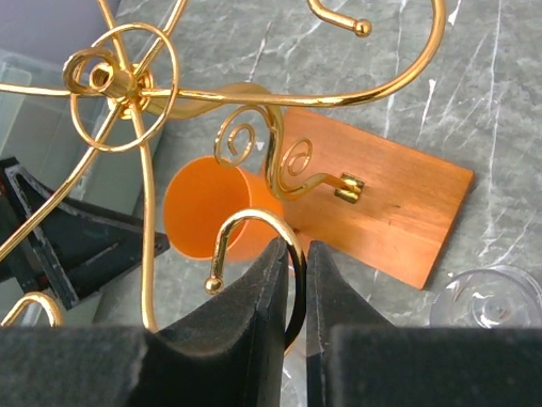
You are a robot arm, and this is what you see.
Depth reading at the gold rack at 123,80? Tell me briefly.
The gold rack at 123,80 sits about 0.191 m away.
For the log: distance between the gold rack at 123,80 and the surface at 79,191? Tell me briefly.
Straight line: 0.365 m.
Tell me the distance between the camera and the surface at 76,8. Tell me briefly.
The surface at 76,8 sits about 0.697 m away.
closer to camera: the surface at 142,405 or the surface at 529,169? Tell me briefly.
That would be the surface at 142,405.
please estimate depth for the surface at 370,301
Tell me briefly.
Somewhere near 0.458 m.
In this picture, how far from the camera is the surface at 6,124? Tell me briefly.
The surface at 6,124 sits about 0.464 m away.
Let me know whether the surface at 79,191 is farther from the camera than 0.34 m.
yes
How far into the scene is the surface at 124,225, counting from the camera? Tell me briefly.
Looks like 0.350 m.
